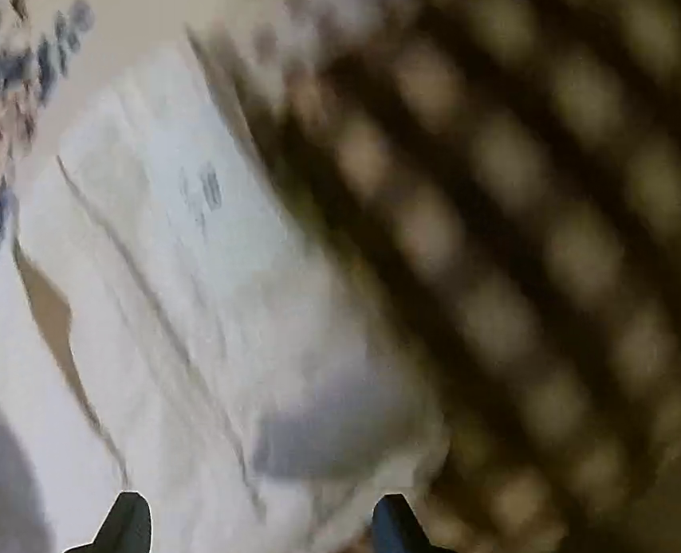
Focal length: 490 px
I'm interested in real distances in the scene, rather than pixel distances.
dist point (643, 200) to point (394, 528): 10.2cm.
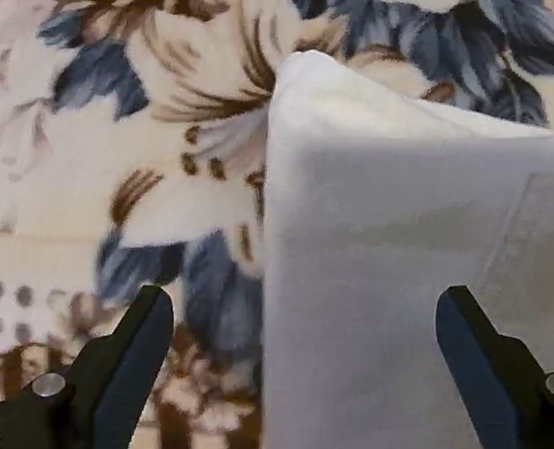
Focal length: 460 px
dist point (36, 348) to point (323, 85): 18.1cm.
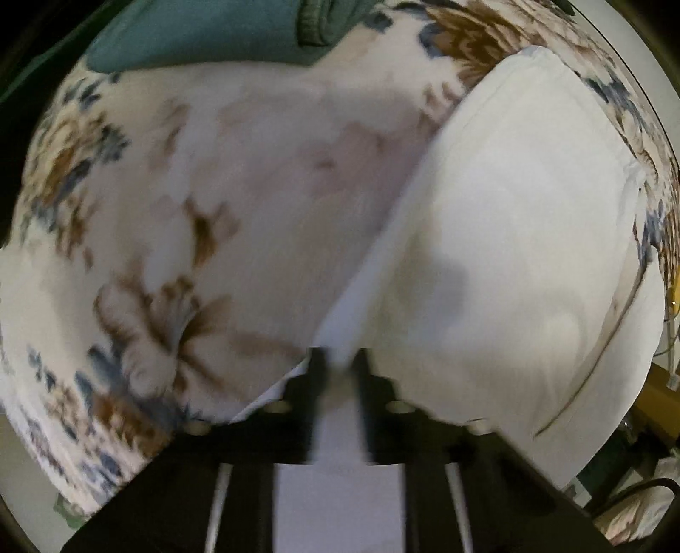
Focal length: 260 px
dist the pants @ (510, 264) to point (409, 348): 7.3cm.
